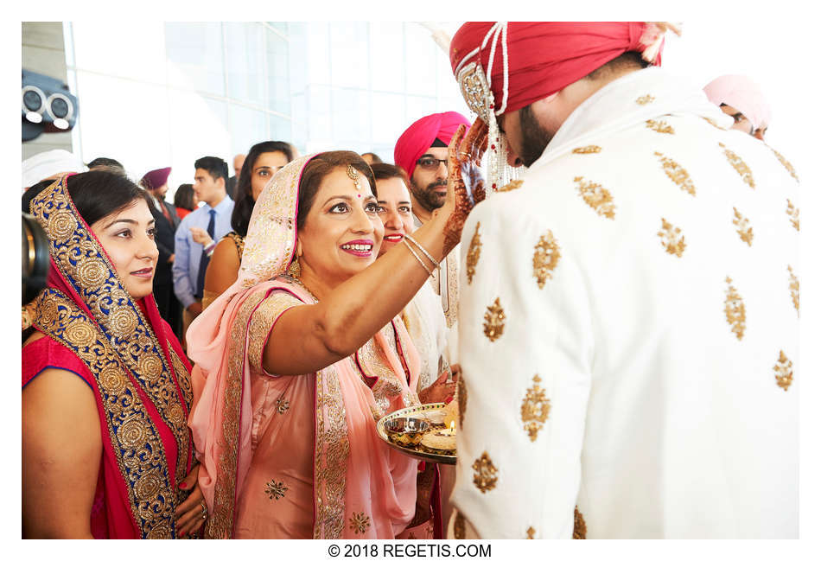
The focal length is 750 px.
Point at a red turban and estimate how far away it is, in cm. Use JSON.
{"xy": [547, 54], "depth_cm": 99.2}
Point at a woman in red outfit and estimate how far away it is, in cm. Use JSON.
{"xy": [103, 379], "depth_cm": 129.0}
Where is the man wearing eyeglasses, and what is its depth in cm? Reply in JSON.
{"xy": [431, 195], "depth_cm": 231.8}
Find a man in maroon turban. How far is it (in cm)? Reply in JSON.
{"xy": [621, 298], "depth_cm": 87.0}
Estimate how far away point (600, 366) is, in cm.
88.2
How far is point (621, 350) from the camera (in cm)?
87.3
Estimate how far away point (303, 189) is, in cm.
152.2
